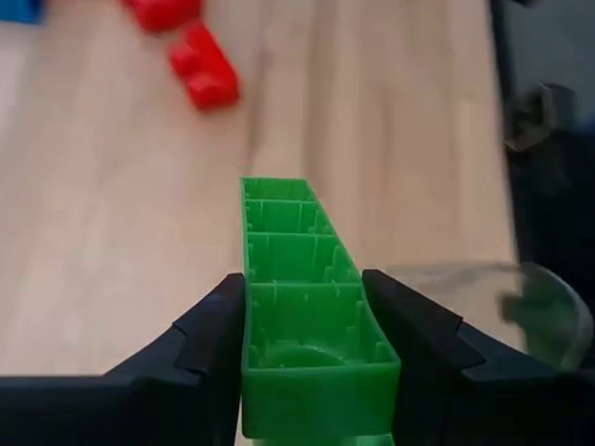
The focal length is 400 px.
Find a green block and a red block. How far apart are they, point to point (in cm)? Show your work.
Green block: pixel (332, 333), depth ~ 9.2 cm
Red block: pixel (200, 63), depth ~ 31.7 cm
Gap across the image ~ 16.7 cm
Depth gap = 31.7 - 9.2 = 22.5 cm
Distance = sqrt(gap across the image**2 + depth gap**2) = sqrt(16.7**2 + 22.5**2) = 28.0 cm
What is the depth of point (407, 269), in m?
0.31
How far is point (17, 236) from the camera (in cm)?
28.2
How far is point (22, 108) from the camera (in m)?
0.31
